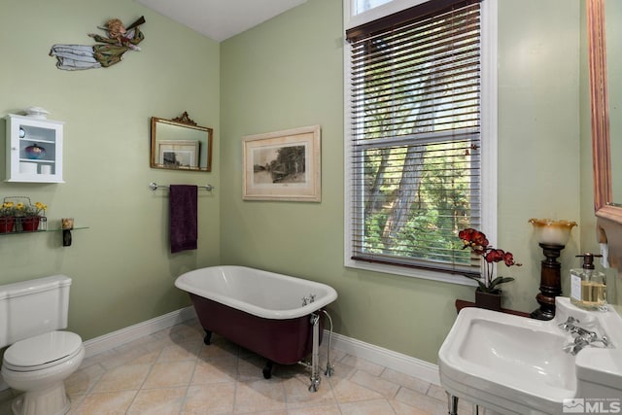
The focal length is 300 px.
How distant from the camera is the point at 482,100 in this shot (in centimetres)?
181

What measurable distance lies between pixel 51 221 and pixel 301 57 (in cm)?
235

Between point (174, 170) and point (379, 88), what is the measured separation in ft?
6.75

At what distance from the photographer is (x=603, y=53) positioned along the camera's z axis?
1.07 metres

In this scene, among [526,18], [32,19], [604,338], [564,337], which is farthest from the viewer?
[32,19]

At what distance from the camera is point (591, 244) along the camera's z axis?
1.36 metres

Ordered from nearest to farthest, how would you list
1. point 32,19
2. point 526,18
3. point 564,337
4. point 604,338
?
point 604,338 → point 564,337 → point 526,18 → point 32,19

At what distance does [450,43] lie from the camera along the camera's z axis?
1904 millimetres

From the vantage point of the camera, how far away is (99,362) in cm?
230

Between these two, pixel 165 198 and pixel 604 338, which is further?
pixel 165 198

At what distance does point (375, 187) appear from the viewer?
2.25 metres

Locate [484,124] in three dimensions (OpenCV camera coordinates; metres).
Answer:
(1.05, -0.50, 1.80)

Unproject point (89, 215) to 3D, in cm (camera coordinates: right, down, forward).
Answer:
(-176, 6, 237)

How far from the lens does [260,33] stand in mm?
2930

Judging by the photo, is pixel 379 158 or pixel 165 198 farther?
pixel 165 198

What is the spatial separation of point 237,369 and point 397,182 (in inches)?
71.6

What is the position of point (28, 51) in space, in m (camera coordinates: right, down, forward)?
(-1.95, -1.08, 2.05)

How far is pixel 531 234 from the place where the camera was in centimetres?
170

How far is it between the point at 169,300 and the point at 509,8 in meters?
3.51

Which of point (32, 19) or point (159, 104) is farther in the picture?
point (159, 104)

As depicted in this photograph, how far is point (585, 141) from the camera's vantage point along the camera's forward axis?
1465mm

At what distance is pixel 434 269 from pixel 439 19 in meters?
1.64

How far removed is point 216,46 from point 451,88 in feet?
8.46
